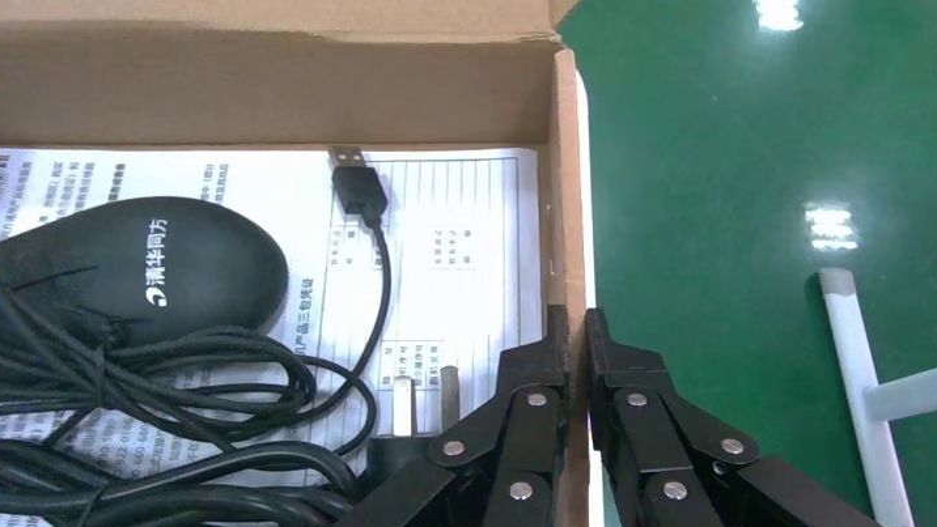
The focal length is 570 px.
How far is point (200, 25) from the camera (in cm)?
17.9
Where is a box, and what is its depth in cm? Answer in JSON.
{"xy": [115, 72], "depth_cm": 19.5}
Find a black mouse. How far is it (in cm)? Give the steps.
Location: (155, 268)
Endpoints: (128, 201), (148, 343)
Size in the image = sqrt((148 - 128)^2 + (343 - 201)^2) = 143 px
Actual size ≈ 5.0 cm
Distance from the camera = focal length * actual size / size in the image = 570 * 5.0 / 143 = 19.9 cm
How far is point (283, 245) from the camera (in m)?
0.22
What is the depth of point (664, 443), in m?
0.10
